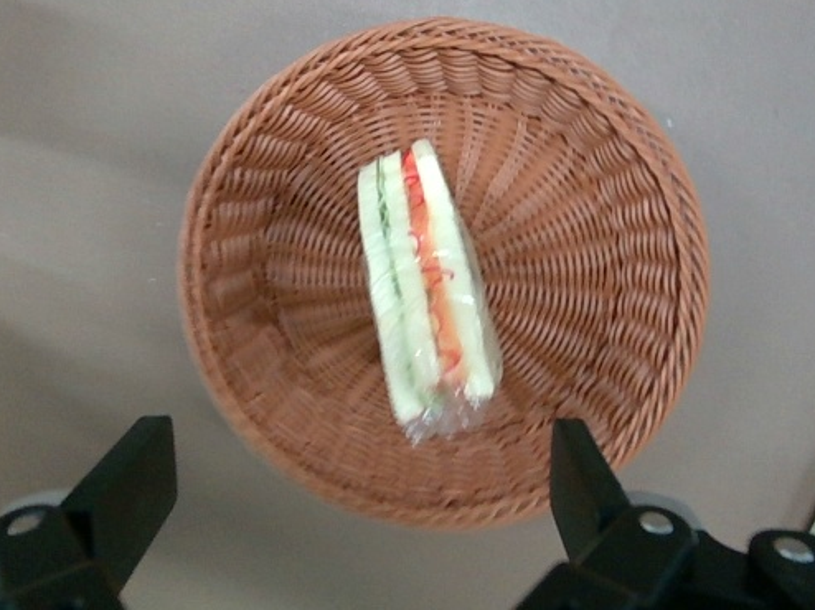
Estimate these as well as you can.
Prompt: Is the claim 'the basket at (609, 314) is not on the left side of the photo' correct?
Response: yes

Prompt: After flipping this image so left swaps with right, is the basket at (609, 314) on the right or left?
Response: left

